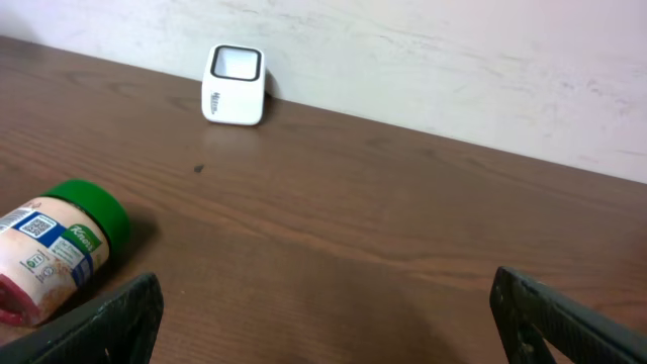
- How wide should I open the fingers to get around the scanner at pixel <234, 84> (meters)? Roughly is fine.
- That'd be about 0.09m.
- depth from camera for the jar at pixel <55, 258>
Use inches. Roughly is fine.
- The camera is 8in from the jar at pixel <55, 258>.
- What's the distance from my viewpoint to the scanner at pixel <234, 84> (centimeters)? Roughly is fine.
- 47cm.
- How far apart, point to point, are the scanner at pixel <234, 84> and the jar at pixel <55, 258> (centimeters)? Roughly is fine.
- About 33cm.
